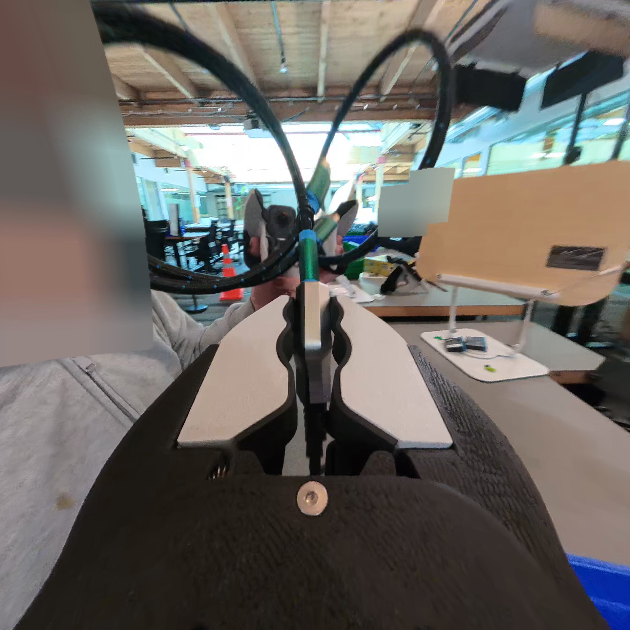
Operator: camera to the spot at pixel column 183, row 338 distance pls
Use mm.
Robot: 394
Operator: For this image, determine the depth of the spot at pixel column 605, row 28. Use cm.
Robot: 46.9
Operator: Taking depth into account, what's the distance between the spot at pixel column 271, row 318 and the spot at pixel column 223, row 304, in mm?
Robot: 3376
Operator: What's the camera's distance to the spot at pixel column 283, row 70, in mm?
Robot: 4331
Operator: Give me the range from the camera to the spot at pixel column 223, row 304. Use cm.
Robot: 329.2
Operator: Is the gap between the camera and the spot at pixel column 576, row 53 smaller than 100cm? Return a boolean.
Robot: true
